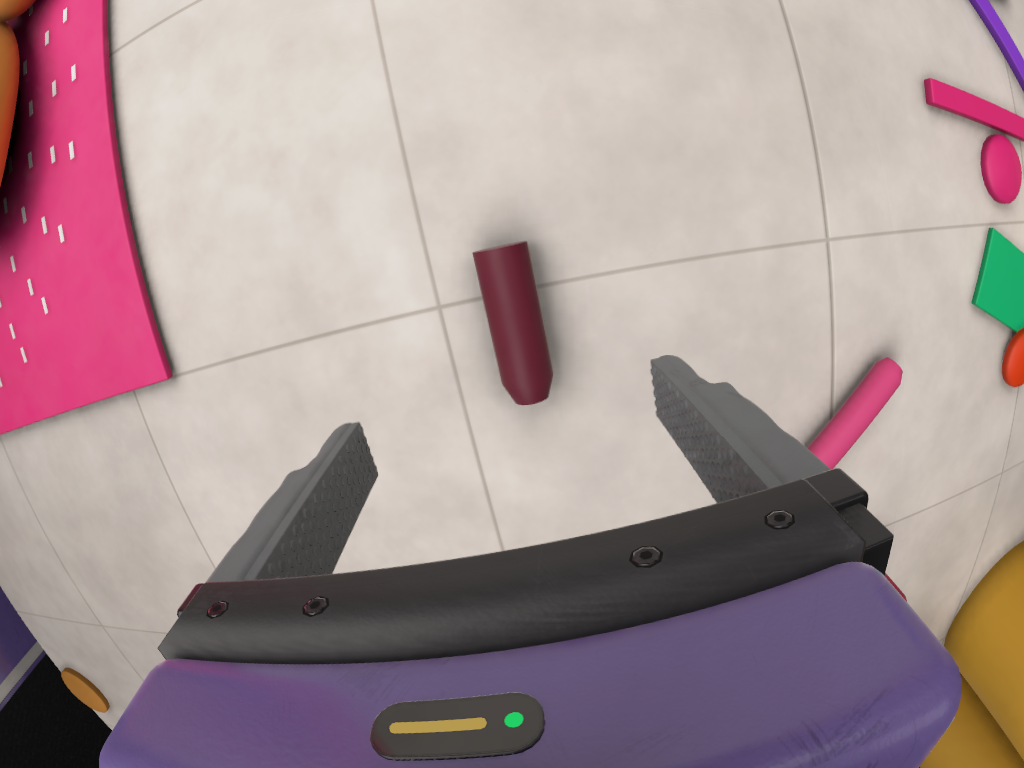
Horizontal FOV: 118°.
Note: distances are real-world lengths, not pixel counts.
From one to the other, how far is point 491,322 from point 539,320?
0.101ft

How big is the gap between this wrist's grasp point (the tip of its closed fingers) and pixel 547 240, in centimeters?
18.1

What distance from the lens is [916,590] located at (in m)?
0.444

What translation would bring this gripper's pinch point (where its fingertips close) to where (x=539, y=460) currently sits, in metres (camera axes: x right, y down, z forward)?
(0.022, 0.045, 0.193)

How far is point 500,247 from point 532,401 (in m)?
0.103

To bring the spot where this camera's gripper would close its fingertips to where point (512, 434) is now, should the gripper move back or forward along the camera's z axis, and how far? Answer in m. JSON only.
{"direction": "forward", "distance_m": 0.186}

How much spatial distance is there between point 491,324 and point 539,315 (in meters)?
0.031

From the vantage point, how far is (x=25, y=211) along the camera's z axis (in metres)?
0.293

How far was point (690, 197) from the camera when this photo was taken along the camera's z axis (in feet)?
1.034

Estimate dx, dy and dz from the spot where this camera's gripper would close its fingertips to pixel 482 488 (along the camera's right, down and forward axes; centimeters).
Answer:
(-2.2, 6.9, 20.1)

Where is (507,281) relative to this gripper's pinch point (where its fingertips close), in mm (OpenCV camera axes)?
(-1, -76, 115)

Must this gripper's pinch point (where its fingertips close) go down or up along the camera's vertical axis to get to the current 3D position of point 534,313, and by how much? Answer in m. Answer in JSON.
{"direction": "up", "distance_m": 0.058}

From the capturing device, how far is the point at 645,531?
7.0cm

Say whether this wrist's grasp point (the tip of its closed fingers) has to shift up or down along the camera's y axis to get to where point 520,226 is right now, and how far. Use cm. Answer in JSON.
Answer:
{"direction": "up", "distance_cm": 11.9}

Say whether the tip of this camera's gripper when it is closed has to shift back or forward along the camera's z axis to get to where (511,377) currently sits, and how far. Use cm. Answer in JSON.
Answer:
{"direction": "forward", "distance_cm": 13.7}

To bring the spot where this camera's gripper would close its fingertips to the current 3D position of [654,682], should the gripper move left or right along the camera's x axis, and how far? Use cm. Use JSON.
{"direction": "right", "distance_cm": 1.6}

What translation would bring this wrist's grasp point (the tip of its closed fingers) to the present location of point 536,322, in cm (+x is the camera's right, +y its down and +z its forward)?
(1.7, -5.2, 12.9)

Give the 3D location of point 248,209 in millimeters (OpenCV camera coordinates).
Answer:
(-194, -128, 317)

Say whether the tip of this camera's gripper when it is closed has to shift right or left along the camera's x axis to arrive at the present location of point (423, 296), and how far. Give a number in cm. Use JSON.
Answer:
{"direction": "left", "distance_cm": 6.0}

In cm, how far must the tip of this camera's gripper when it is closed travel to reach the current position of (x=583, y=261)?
18.2
